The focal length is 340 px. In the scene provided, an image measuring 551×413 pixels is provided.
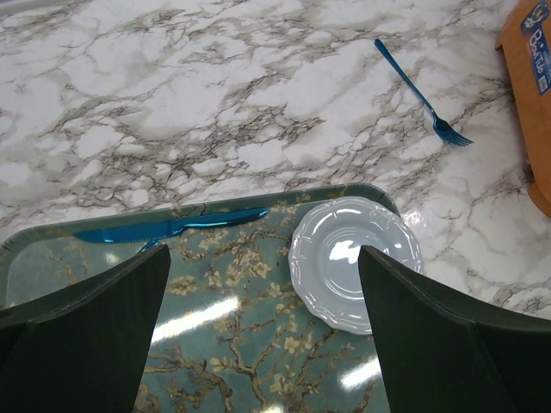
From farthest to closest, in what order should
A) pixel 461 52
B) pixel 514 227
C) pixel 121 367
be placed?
1. pixel 461 52
2. pixel 514 227
3. pixel 121 367

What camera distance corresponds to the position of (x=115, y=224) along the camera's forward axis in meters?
0.38

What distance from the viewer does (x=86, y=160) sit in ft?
1.35

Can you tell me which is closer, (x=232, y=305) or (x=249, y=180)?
(x=232, y=305)

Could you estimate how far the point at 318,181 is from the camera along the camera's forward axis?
423 millimetres

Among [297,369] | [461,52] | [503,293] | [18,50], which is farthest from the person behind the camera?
[461,52]

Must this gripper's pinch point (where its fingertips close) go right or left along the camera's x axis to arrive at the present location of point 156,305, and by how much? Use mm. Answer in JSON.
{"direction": "left", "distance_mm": 43}

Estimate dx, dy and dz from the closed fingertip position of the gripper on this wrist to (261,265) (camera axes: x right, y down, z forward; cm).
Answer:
(-1.2, 4.2, 22.6)

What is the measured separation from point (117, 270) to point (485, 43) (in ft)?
2.06

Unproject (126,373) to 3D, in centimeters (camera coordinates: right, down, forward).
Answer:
(-4.9, 5.3, 10.9)

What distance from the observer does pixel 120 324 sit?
104 mm

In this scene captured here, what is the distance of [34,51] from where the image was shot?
46.2 cm

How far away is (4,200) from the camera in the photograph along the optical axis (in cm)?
38.7

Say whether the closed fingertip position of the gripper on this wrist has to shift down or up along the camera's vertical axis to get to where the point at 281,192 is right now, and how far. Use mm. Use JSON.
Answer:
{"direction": "up", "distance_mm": 40}

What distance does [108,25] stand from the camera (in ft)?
1.59

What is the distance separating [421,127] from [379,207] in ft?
0.51

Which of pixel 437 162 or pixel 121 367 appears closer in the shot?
pixel 121 367

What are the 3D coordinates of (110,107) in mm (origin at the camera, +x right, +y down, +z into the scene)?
(-219, -135, 439)

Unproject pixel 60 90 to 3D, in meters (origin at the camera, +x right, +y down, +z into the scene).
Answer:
(-0.288, -0.159, 0.443)

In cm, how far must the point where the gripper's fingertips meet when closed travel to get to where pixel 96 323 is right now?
7.3

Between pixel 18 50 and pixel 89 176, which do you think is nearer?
pixel 89 176

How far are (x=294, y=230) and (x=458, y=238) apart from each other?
0.20 meters

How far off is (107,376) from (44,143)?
42.1 cm

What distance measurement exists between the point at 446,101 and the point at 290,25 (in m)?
0.26

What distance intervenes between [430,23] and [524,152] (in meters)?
0.25

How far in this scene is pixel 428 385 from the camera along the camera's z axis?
81 millimetres

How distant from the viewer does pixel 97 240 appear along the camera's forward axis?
14.61 inches
